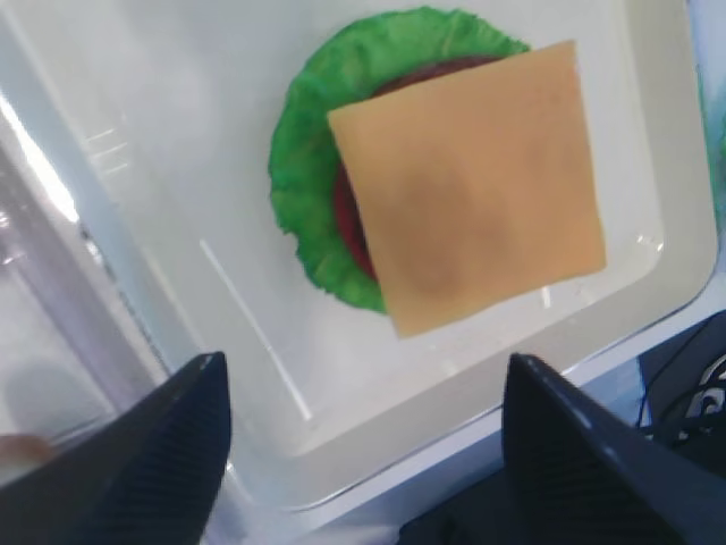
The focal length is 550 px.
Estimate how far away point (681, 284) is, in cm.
28.4
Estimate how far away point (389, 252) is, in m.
0.188
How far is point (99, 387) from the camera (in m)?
0.222
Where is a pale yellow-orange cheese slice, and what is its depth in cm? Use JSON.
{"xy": [470, 164], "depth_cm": 18.4}
